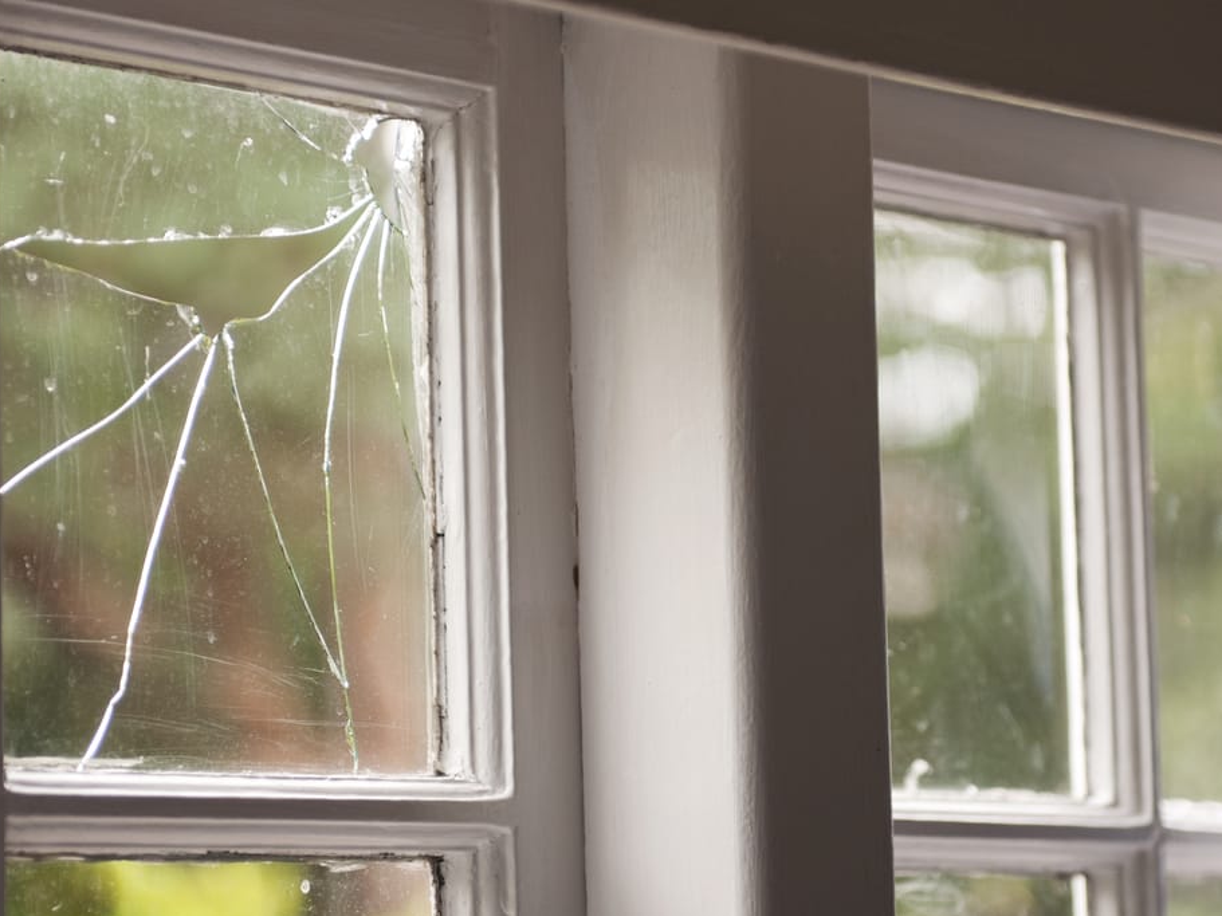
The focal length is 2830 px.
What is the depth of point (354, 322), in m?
1.224
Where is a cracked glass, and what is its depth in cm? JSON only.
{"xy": [213, 427], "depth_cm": 118.7}
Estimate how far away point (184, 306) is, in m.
1.185
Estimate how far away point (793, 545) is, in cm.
115.1
